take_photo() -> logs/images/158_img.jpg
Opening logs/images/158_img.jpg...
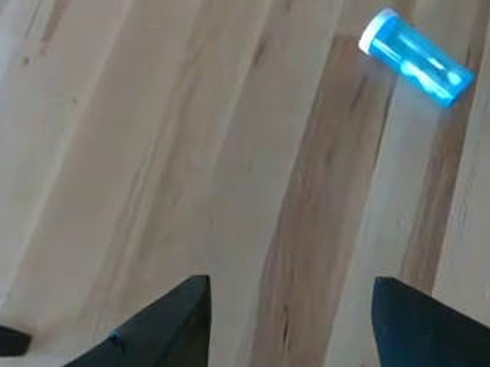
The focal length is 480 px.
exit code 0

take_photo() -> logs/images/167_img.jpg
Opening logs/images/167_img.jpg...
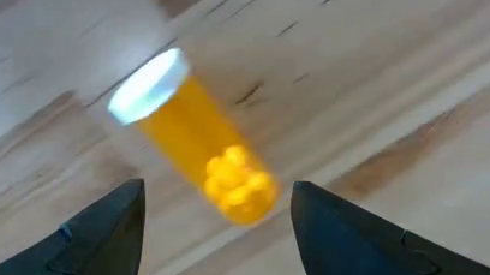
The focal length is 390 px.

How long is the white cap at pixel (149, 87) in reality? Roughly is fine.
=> 31 millimetres
